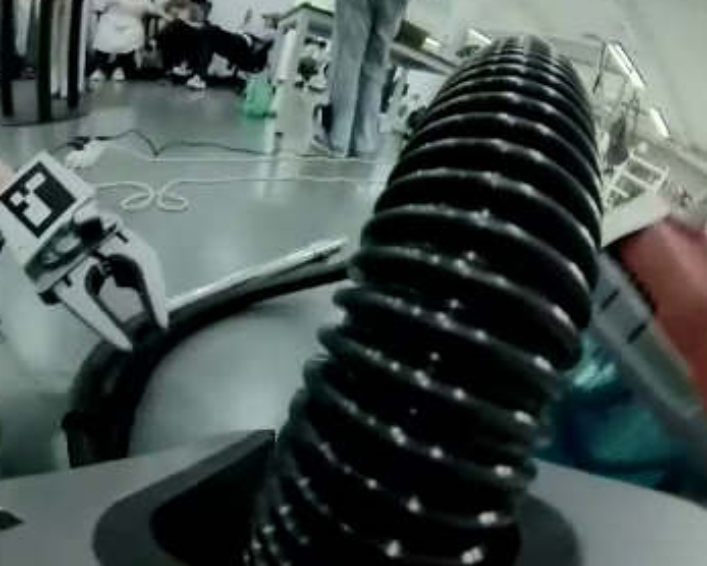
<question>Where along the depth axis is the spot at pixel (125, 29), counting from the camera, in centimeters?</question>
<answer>202.0</answer>
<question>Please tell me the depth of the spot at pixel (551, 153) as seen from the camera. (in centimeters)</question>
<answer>6.7</answer>
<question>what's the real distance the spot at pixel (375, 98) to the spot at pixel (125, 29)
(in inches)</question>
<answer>108.6</answer>
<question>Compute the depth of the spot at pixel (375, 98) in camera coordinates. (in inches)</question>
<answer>64.5</answer>
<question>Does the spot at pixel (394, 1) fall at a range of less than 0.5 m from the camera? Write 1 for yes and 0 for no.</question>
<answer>0</answer>
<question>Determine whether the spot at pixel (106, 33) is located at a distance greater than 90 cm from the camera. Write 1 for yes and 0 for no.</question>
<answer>1</answer>
